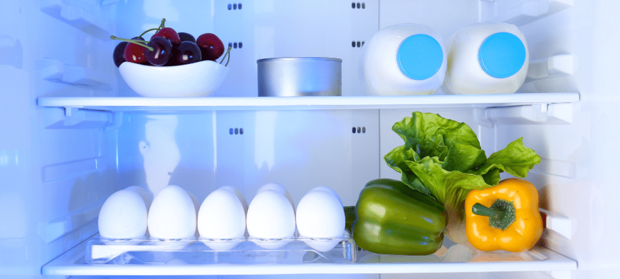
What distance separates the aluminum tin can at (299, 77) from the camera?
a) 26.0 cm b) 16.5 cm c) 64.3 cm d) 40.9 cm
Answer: c
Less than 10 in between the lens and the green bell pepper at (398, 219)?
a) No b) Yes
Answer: a
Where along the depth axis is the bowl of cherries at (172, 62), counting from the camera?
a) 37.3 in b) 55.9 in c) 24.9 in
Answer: c
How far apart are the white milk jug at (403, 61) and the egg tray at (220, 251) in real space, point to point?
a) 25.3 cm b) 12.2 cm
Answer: a
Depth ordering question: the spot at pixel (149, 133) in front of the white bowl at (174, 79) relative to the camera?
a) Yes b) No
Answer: b
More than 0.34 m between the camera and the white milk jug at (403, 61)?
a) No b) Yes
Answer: b
